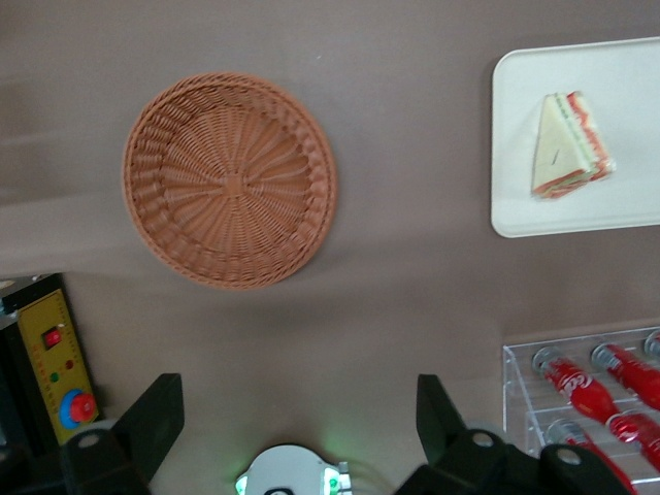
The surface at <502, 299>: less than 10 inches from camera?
no
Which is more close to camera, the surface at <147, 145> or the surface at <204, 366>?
Depth-wise, of the surface at <147, 145> and the surface at <204, 366>, the nearer is the surface at <147, 145>.
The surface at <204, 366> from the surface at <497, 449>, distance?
A straight line from the surface at <204, 366> to the surface at <497, 449> would be 25.4 inches long.
